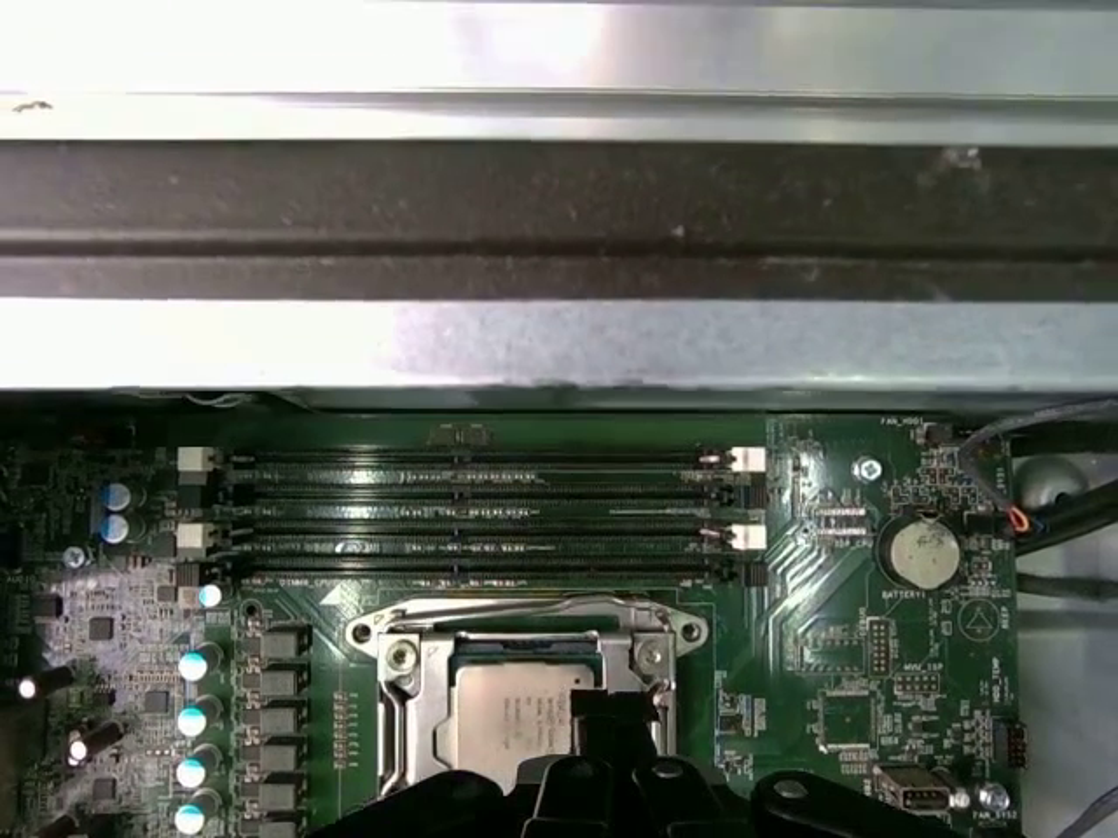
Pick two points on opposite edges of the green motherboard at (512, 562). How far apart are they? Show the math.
Actual span ~ 9.5 cm
Edge pixels: (512, 414), (512, 756)
Span in pixels = 756 - 414 = 342 px
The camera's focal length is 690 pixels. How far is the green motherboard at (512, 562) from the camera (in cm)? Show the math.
Distance = focal length * actual span / span in pixels = 690 * 9.5 / 342 = 19.2 cm
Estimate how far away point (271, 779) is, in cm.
19.1
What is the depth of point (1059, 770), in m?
0.21
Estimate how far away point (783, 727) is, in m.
0.20
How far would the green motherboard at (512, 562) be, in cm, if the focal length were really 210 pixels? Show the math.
Distance = focal length * actual span / span in pixels = 210 * 9.5 / 342 = 5.8 cm
